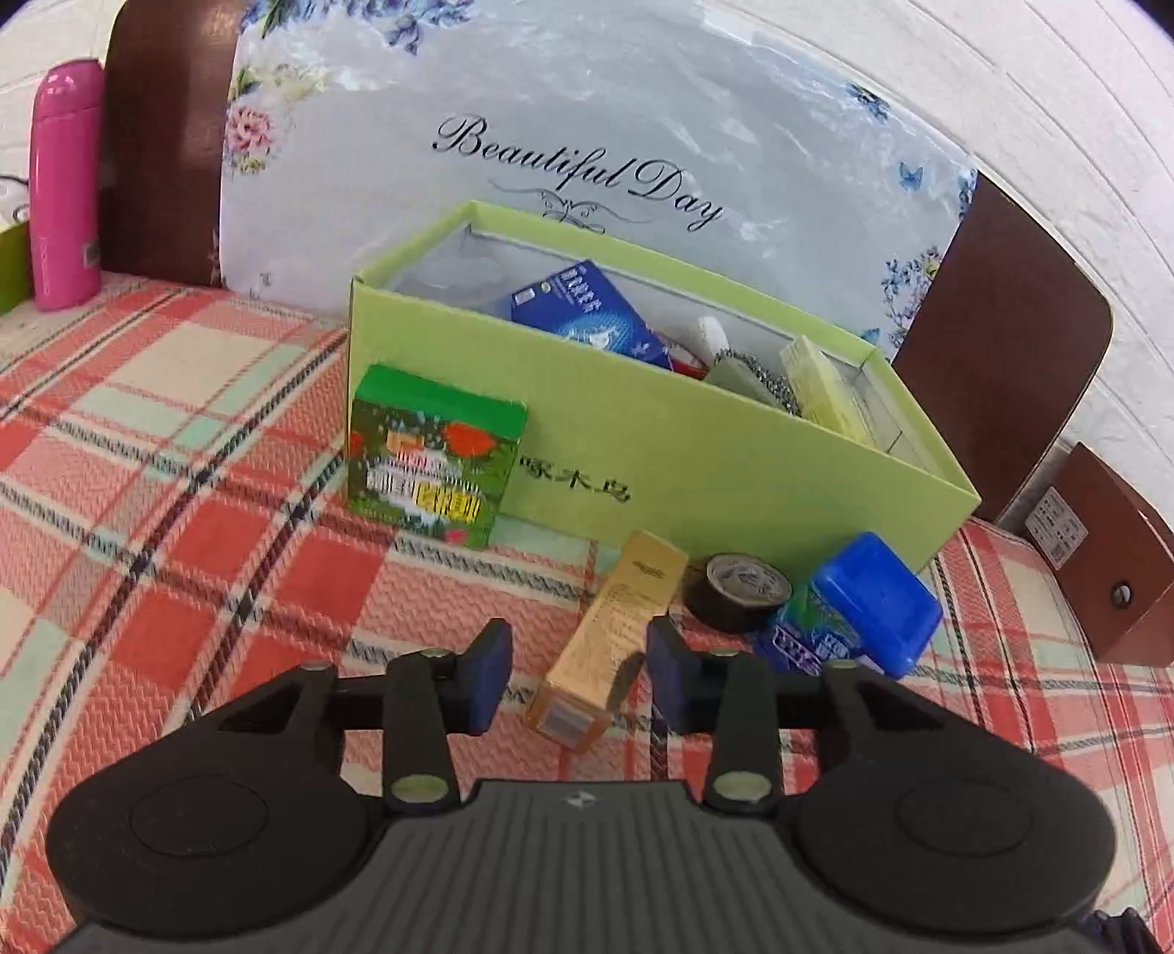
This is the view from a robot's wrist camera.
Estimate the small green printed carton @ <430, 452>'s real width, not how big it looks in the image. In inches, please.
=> About 2.3 in, judging by the image.
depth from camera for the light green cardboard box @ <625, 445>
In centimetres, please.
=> Depth: 20.2 cm.
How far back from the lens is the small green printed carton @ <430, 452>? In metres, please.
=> Estimated at 0.186 m.
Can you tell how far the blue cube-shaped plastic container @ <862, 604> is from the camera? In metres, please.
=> Somewhere near 0.178 m.
